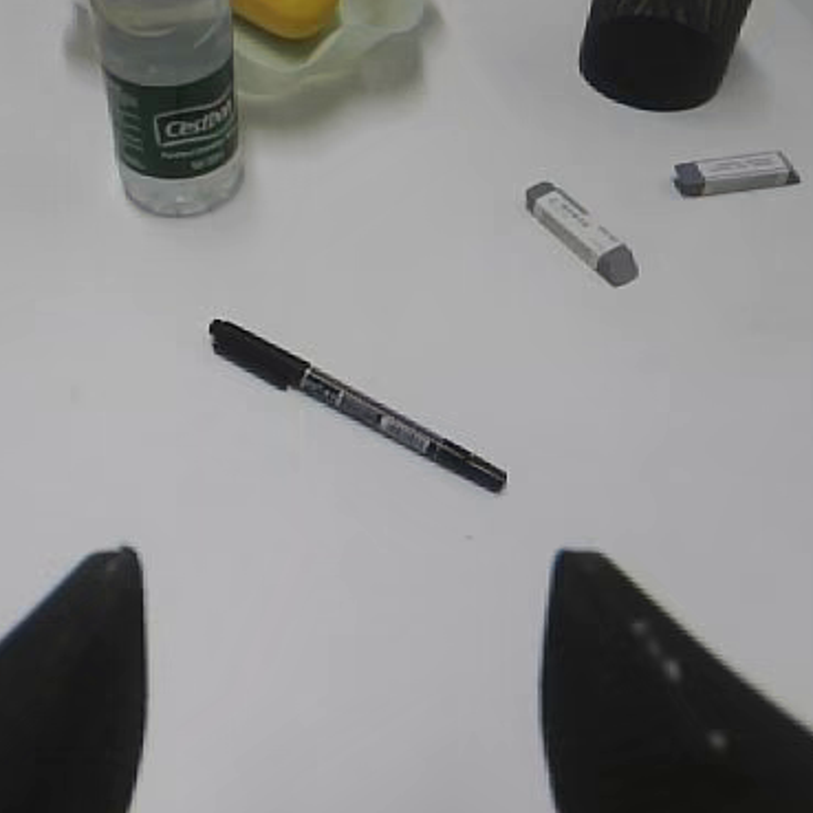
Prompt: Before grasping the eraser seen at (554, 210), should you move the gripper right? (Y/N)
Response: Y.

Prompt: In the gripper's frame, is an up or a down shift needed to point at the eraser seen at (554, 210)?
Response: Down.

